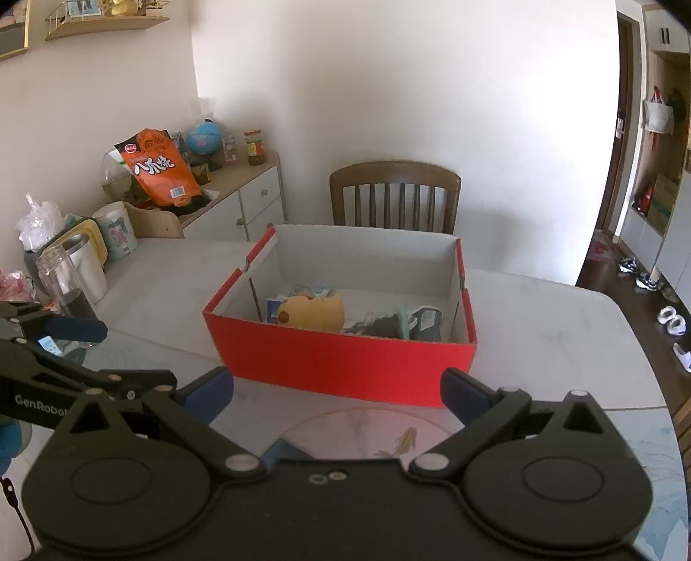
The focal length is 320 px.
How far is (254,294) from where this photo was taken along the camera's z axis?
0.435 m

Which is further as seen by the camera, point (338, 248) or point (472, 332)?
point (338, 248)

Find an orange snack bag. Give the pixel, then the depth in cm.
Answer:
(160, 173), 67.3 cm

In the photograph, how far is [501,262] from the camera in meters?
1.188

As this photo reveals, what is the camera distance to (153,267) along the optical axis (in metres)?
0.625

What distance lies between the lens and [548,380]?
345mm

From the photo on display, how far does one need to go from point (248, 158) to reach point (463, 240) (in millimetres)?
893

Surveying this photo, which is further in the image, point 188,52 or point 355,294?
point 188,52

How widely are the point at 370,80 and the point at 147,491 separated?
1.169 meters

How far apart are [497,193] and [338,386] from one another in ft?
3.333

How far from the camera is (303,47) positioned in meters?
0.881

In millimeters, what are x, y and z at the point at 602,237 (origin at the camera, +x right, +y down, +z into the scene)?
(2405, -525, 2154)

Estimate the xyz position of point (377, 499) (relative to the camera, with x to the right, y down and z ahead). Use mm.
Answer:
(7, 35, 47)

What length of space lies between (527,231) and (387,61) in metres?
0.810

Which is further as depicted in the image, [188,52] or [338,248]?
[188,52]

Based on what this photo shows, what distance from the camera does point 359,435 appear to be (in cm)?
31.9

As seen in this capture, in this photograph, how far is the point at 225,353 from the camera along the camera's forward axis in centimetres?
35.7

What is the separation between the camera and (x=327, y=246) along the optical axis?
1.568 feet
